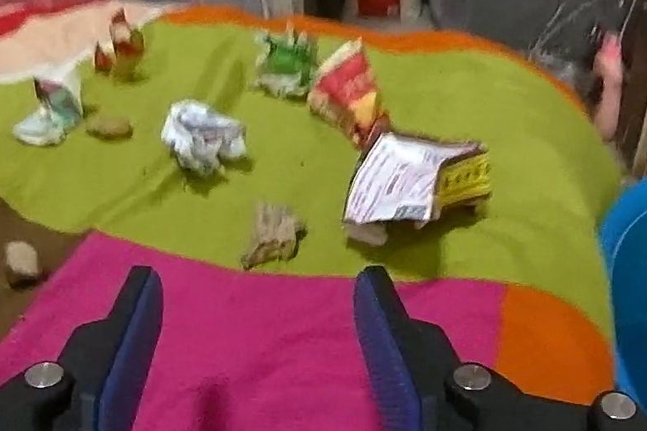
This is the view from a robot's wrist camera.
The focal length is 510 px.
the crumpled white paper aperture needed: 4 cm
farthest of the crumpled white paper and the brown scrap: the crumpled white paper
